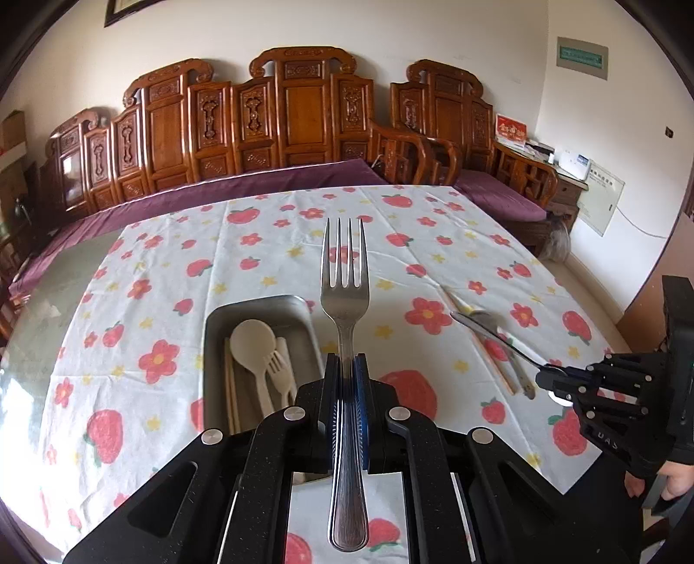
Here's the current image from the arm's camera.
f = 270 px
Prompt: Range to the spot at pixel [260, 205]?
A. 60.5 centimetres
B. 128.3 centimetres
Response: A

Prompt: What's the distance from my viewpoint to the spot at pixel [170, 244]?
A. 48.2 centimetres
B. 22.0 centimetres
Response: A

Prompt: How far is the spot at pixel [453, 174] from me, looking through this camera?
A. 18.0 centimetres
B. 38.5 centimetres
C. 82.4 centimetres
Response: C

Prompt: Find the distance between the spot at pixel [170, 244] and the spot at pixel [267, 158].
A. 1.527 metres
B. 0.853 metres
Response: B

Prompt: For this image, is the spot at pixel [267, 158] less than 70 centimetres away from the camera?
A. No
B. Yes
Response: A

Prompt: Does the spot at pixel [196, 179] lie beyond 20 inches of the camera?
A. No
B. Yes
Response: B

